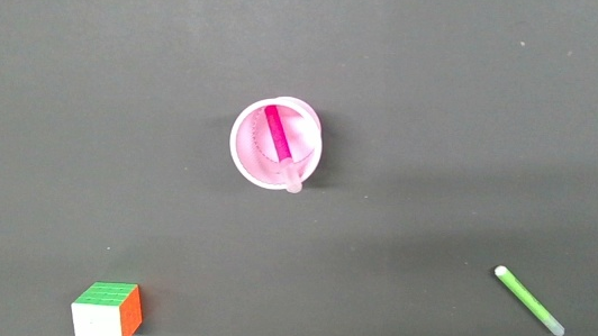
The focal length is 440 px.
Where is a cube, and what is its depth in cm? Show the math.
Position in the image: (106, 314)
Opposite edges: (72, 315), (142, 315)
Size in the image = 142 - 72 = 70 px
Real size ≈ 8.7 cm
Distance from the camera = focal length × real size / size in the image = 440 × 8.7 / 70 = 54.7 cm
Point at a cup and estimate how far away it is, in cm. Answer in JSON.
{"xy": [251, 157], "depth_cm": 47.9}
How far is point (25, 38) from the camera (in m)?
0.504
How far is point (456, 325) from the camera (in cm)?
59.1
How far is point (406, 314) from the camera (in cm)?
58.9
